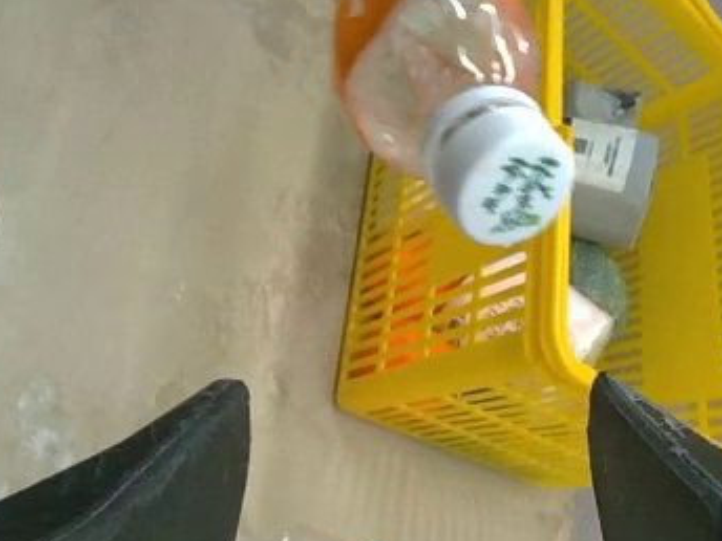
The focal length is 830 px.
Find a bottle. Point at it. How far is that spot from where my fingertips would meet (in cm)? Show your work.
Where the fingertips would meet: pixel (416, 397), depth ≈ 14.9 cm
Bottle: pixel (437, 70), depth ≈ 19.6 cm
Forward = object depth − fingertip depth = 19.6 − 14.9 = 4.7 cm
Right of the fingertips ≈ 0.5 cm
Down from the fingertips ≈ -7.2 cm
Total distance = √(forward² + right² + down²) = √(4.7² + 0.5² + (-7.2)²) = 8.6 cm
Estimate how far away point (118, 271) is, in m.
0.539
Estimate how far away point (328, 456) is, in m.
0.616
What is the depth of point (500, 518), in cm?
72.8
